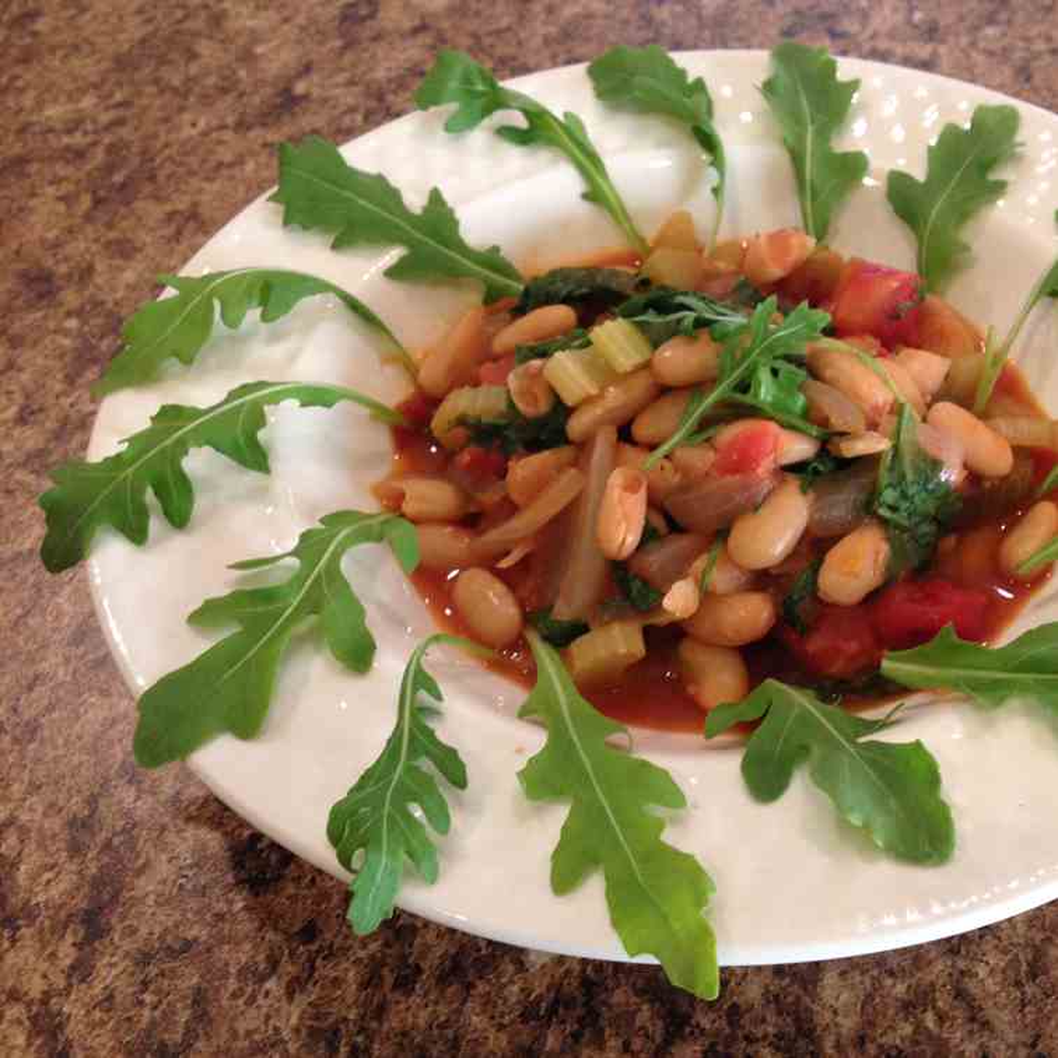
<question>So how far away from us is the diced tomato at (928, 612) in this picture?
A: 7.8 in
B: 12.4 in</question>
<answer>B: 12.4 in</answer>
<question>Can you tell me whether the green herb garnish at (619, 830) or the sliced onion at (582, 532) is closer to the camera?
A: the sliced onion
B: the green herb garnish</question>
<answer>B: the green herb garnish</answer>
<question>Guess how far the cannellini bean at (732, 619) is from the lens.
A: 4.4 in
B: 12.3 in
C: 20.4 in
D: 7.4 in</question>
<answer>B: 12.3 in</answer>
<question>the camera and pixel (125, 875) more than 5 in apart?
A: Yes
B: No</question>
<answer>A: Yes</answer>
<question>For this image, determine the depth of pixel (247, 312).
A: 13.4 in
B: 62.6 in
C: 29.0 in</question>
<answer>A: 13.4 in</answer>
